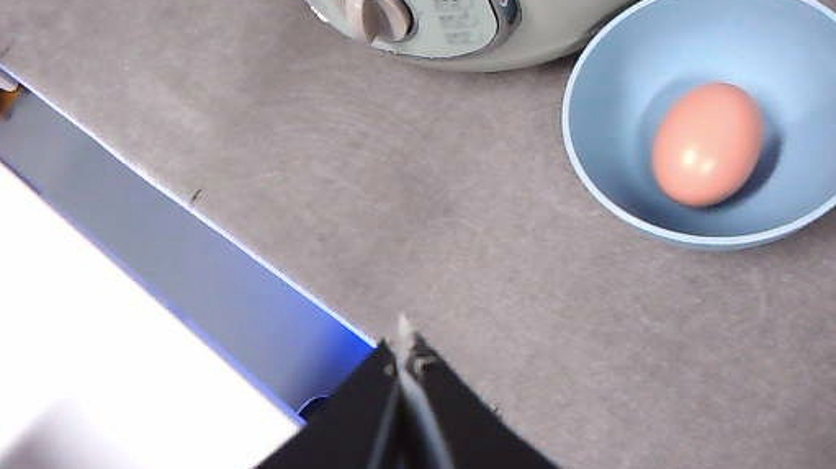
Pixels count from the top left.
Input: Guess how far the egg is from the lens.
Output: 31.5 centimetres
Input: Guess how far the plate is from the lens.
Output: 33.3 centimetres
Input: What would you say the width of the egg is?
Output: 4.3 centimetres
